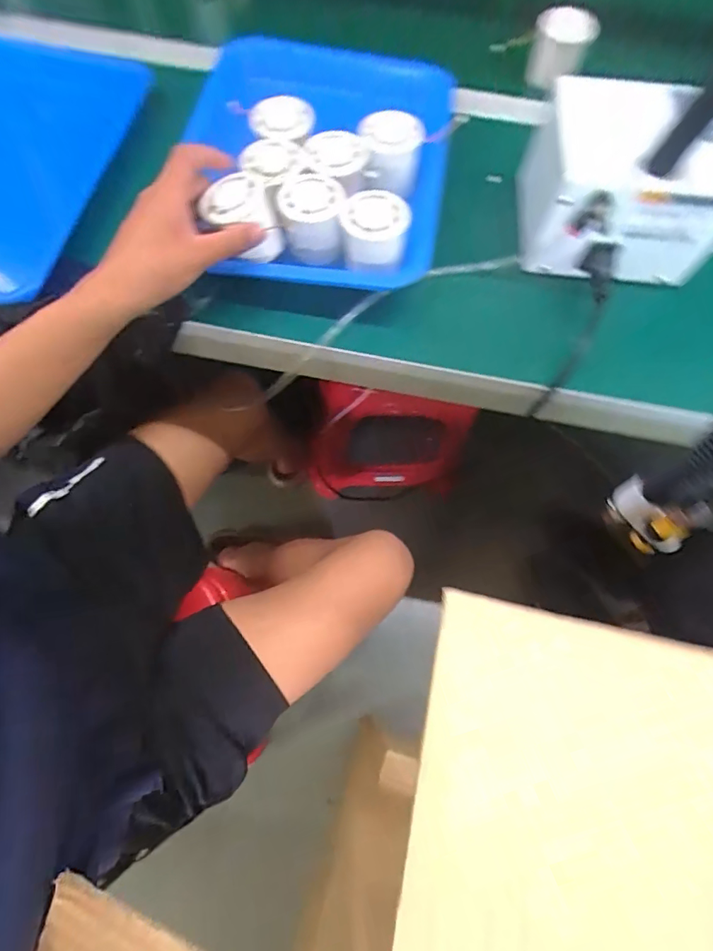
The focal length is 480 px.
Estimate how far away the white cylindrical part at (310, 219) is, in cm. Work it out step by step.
Opposite edges: (310, 172), (310, 265)
Actual span ≈ 8.8 cm
Span in the image = 265 − 172 = 93 px
Distance = focal length × actual span ÷ span in the image = 480 × 8.8 ÷ 93 = 45.4 cm
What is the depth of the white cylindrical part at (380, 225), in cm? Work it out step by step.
Opposite edges: (376, 190), (376, 268)
Actual span ≈ 7.1 cm
Span in the image = 268 − 190 = 78 px
Distance = focal length × actual span ÷ span in the image = 480 × 7.1 ÷ 78 = 43.7 cm
